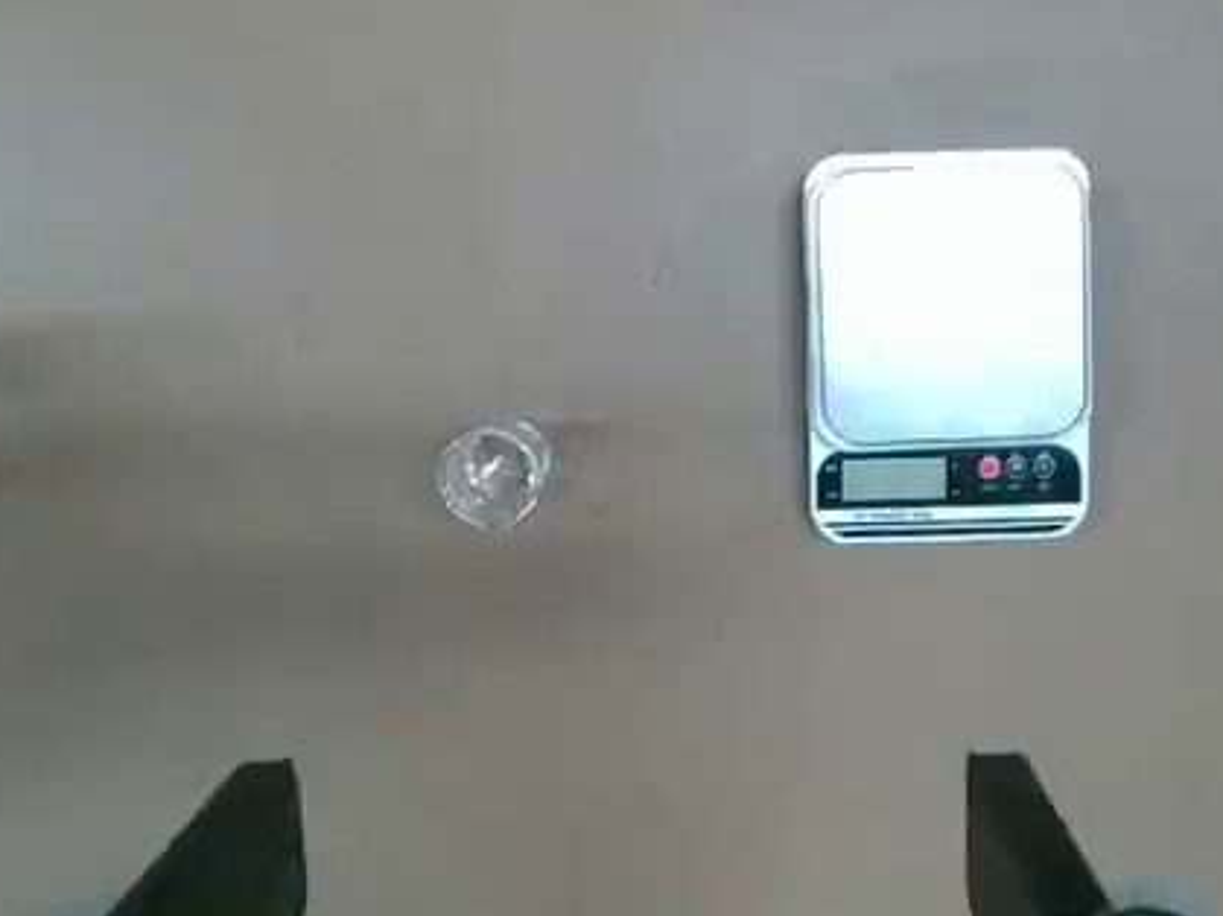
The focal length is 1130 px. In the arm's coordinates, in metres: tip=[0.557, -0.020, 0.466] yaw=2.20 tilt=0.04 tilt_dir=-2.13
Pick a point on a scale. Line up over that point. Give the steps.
Scale: pixel (944, 348)
Spot straight below the gripper: (707, 401)
Error right in the image ≈ 0.121 m
Error up in the image ≈ 0.029 m
Image right, in the arm's axes = (cos(yaw), sin(yaw)) = (cos(2.20), sin(2.20)) = (-0.589, 0.808)
Image up, in the arm's axes = (-sin(yaw), cos(yaw)) = (-0.808, -0.589)
Move = error right × image right + error up × image up = 0.121 × (-0.589, 0.808) + 0.029 × (-0.808, -0.589) = (-0.095, 0.081) m
Target = tip + move = (0.557, -0.020) + (-0.095, 0.081) = (0.462, 0.061) m
Distance to move = √((-0.095)² + 0.081²) = 0.125 m
Lined up before moving (within 0.02 m)? 0.125 ≥ 0.02, so no
